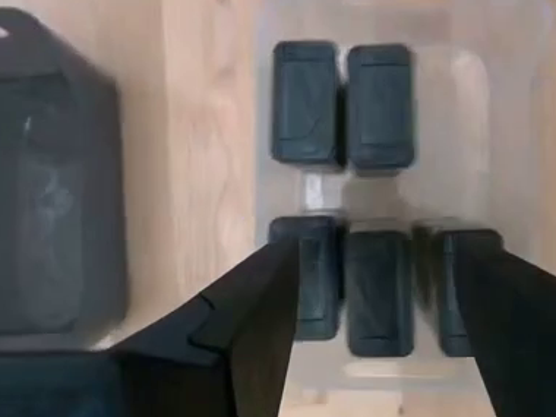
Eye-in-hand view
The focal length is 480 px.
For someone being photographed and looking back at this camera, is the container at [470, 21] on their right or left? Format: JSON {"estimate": "left"}
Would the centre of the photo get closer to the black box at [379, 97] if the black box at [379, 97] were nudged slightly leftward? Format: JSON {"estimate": "yes"}
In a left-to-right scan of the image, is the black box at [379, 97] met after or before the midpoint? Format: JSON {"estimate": "after"}
